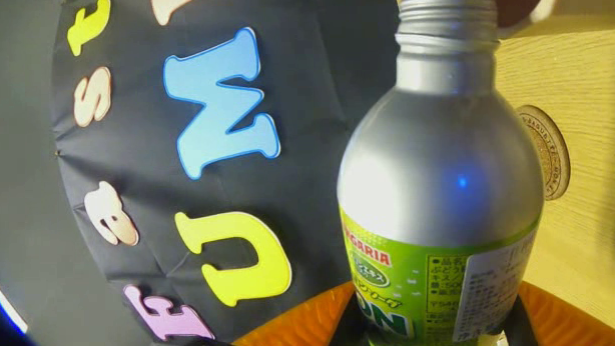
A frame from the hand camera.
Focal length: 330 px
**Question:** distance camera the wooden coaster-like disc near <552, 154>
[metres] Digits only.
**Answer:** 0.232

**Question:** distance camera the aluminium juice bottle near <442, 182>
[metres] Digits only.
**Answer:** 0.071

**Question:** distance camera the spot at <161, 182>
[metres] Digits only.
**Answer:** 0.892

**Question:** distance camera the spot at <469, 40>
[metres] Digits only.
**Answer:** 0.067

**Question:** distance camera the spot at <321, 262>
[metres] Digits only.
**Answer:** 0.802

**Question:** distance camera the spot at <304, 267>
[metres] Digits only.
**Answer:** 0.813

